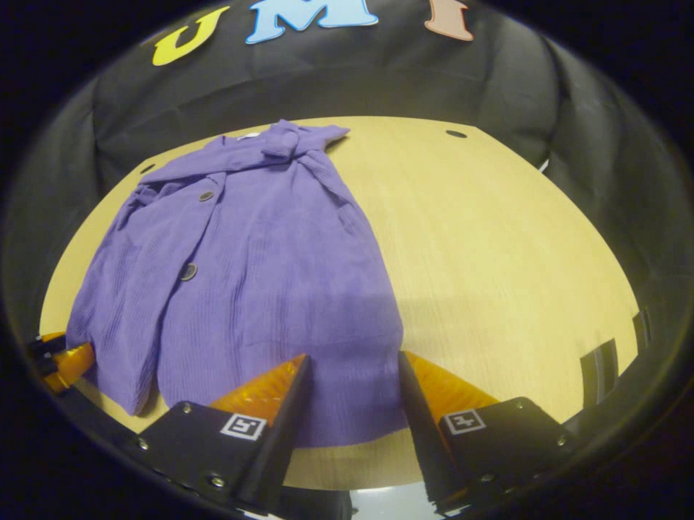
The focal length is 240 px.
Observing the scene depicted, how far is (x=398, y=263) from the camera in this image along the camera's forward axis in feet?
0.606

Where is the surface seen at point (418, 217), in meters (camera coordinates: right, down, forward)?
(0.072, -0.049, 0.223)

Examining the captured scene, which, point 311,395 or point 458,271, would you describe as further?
point 458,271

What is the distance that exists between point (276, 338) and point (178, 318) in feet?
0.277

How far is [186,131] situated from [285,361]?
814mm

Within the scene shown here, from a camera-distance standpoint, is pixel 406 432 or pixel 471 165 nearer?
pixel 406 432

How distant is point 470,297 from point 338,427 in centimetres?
13.9

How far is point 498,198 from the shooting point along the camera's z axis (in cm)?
25.2

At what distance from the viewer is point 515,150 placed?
495 millimetres

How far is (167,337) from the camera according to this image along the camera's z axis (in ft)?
0.422

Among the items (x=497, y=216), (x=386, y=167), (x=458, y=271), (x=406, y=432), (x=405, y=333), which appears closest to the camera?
(x=406, y=432)

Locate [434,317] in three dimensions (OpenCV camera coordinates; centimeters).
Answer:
(6.2, 4.6, 15.1)

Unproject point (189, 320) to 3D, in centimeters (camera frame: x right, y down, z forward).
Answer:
(-11.9, 5.0, 14.0)

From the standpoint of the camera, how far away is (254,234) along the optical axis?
0.200 m

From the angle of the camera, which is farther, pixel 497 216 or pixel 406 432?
pixel 497 216

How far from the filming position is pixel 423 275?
0.176 metres

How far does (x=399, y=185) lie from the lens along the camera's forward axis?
26.4cm

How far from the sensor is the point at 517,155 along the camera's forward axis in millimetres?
376

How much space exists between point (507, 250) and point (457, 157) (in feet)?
0.797

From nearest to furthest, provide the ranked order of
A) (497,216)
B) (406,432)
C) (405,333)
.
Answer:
(406,432)
(405,333)
(497,216)

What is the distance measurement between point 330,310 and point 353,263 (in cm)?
4.6

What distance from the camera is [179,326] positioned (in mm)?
136

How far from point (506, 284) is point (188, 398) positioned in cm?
26.7
